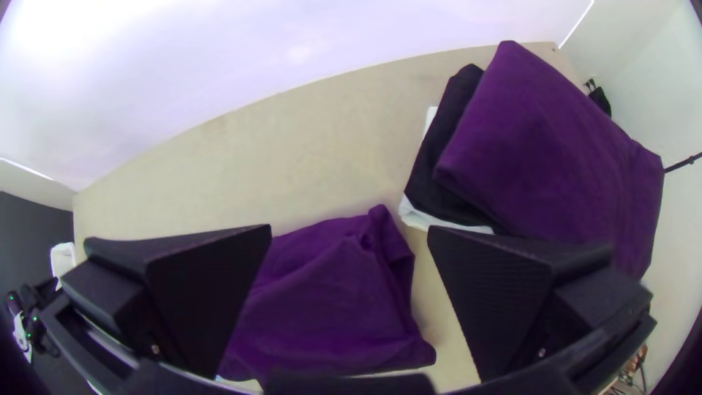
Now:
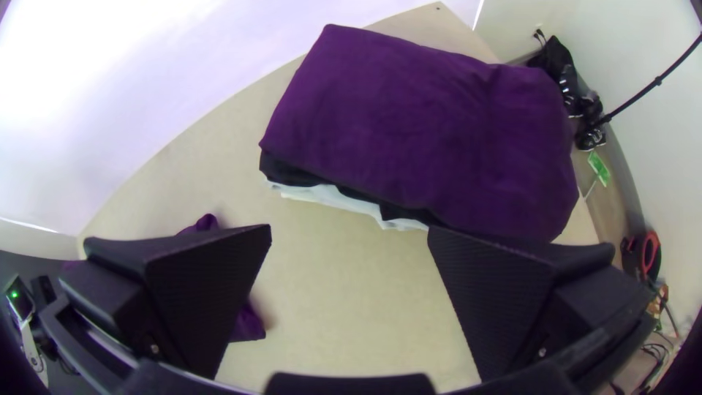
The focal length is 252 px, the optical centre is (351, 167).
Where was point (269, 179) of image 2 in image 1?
[414, 206]
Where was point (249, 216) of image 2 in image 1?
hidden
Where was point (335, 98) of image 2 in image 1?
[540, 138]
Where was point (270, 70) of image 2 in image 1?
[361, 55]
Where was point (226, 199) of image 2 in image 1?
[311, 207]
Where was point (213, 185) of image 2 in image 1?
[293, 184]
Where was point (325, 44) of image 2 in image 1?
[514, 63]
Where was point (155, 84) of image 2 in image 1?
[220, 32]
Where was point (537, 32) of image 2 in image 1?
[590, 81]
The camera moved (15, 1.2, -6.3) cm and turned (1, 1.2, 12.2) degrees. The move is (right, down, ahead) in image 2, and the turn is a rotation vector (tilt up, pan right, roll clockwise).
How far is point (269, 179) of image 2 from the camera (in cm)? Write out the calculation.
Same point in image 1: (414, 206)
Lens distortion: small
With the camera's turn undone = (414, 206) rotated by (-1, -1.2, -12.2) degrees = (416, 197)
Parallax in x = 416 - 269 = 147 px
Pixels from centre = 416 - 351 = 65 px
Depth = (focal length × move right - pixels from centre × move ahead) / parallax = (252 × 15 - 65 × (-6.3)) / 147 = (3780 - (-409.5)) / 147 = 4189.5 / 147 = 28.5 cm
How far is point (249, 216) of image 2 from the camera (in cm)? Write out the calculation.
Same point in image 1: hidden, so can't triangulate
Depth by eye ≈ 33.8 cm
